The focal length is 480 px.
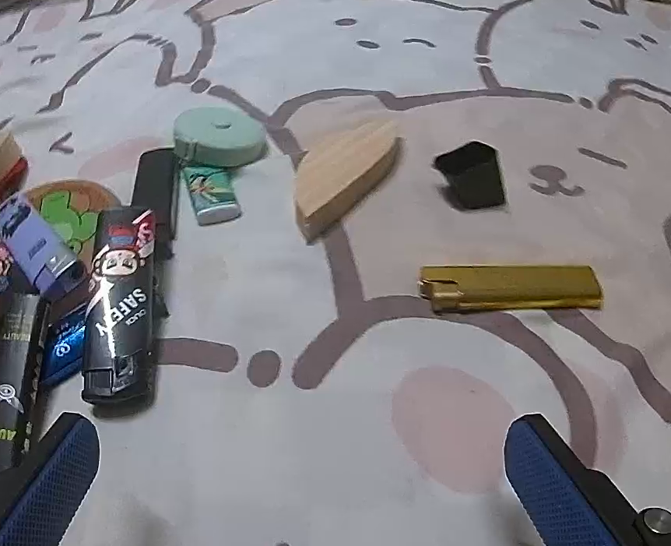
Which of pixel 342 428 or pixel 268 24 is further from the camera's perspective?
pixel 268 24

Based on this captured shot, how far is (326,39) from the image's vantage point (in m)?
0.352

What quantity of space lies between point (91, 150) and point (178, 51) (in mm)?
139

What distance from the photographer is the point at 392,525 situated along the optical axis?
126 millimetres

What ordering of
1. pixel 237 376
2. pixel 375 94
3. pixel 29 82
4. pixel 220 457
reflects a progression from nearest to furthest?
pixel 220 457, pixel 237 376, pixel 375 94, pixel 29 82

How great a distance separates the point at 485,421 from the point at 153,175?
189 millimetres

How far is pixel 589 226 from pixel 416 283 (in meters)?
0.101

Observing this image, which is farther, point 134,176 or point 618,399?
point 134,176

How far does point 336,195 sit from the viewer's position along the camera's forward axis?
20.9 cm

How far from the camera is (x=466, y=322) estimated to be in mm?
176

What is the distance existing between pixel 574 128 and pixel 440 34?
0.520 feet

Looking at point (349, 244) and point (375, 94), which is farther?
point (375, 94)

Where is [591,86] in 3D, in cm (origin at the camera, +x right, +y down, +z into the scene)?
(20.2, -14.5, 31.7)

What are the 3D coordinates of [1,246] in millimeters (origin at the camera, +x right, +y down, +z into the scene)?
(-151, -13, 180)

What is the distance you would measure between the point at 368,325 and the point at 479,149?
0.339 feet

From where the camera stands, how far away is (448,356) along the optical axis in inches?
6.55

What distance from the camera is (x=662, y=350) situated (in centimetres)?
16.3

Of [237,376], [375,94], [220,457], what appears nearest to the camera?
[220,457]

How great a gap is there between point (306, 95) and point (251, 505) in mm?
245

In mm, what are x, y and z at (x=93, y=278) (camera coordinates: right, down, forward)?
(-89, 2, 162)

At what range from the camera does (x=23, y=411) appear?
0.134m

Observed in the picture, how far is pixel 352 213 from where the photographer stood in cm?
21.9

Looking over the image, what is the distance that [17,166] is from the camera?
245 mm
